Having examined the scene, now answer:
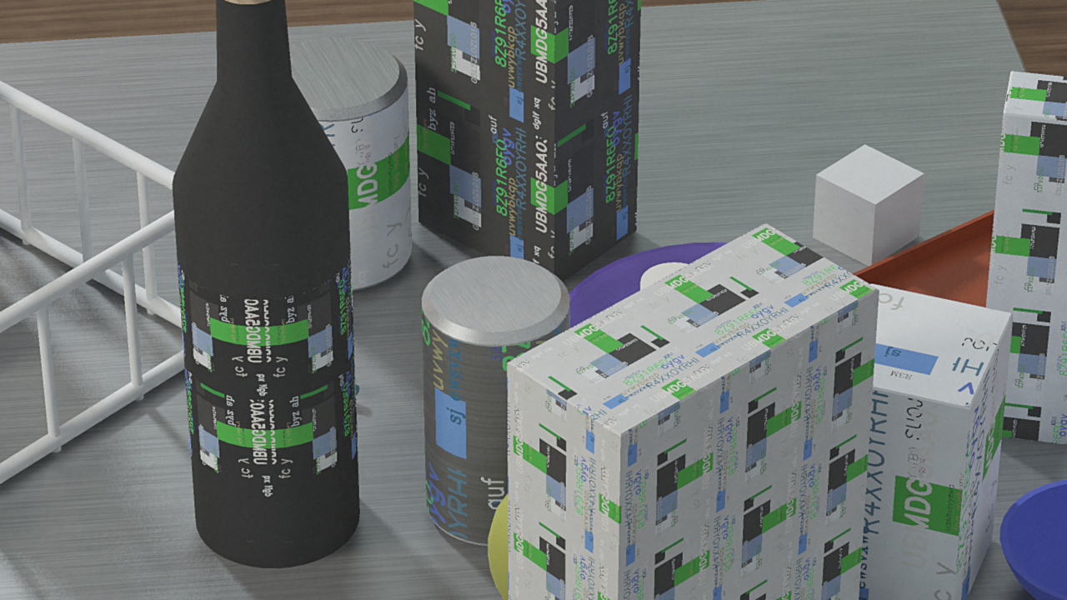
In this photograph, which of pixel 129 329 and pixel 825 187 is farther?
pixel 825 187

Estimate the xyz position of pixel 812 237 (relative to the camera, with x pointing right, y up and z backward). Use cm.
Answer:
(14.3, 3.2, -187.2)

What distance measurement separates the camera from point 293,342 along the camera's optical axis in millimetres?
1588

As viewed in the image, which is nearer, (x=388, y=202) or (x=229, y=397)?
(x=229, y=397)

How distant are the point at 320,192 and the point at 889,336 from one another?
254 mm

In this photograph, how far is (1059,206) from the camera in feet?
5.43

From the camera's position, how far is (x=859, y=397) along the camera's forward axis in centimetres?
151.0

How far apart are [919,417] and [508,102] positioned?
330 millimetres

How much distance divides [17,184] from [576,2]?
1.012ft

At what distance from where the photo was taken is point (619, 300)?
180.4 centimetres

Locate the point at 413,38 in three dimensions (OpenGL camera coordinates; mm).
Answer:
(-67, 145, -2030)

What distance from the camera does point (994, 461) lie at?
5.367ft

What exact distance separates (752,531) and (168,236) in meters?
0.48

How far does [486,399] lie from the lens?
161.6 cm

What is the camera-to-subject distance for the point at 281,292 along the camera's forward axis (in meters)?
1.57

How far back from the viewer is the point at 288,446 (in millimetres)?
1619
